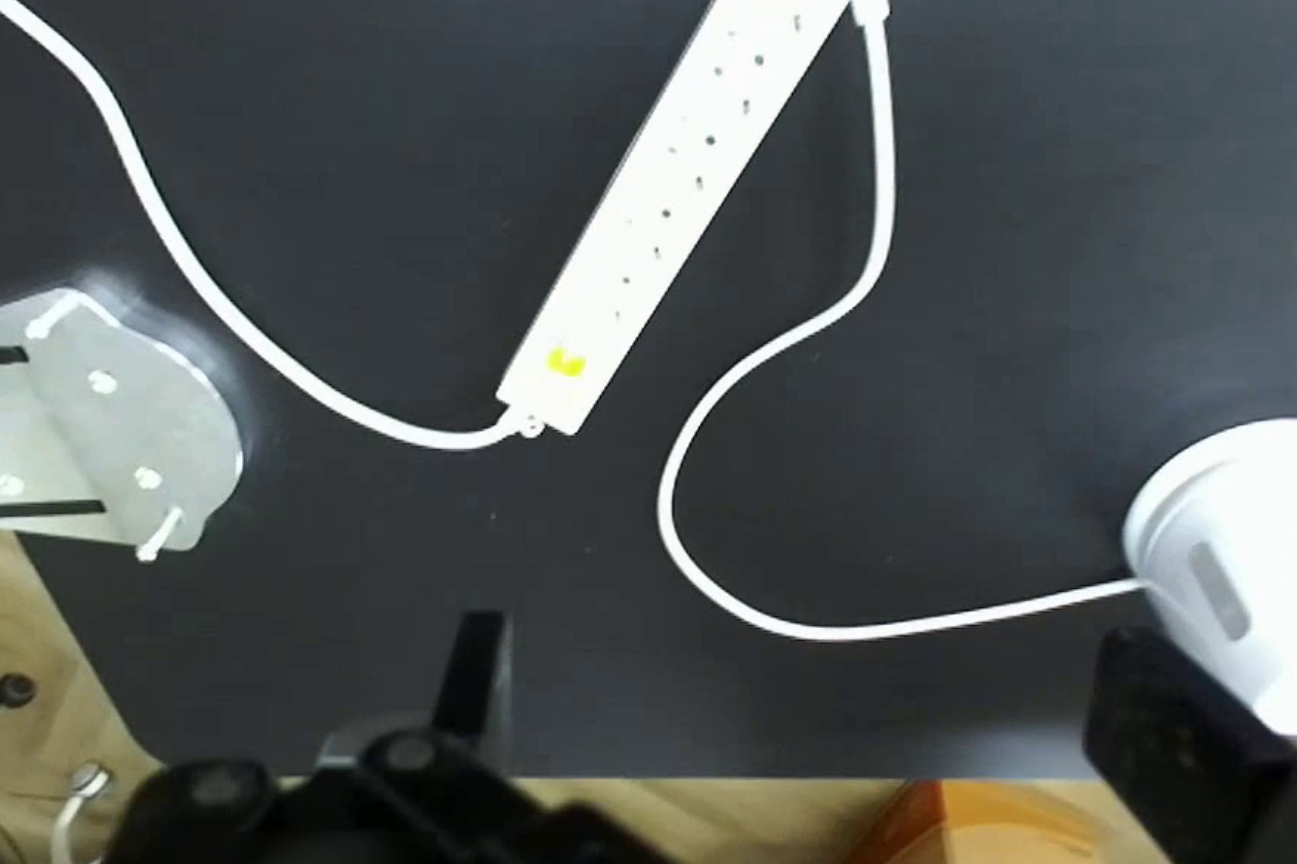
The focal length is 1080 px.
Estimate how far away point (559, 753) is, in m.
0.835
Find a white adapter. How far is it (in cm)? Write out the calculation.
Position in the image: (600, 310)
Edges: (619, 168), (708, 222)
Span in pixels = √((708 − 619)² + (222 − 168)²) = 104 px
Real span ≈ 5.1 cm
Distance = focal length × real span ÷ span in pixels = 1080 × 5.1 ÷ 104 = 53.0 cm
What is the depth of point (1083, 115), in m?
0.505
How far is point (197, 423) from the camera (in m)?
0.662
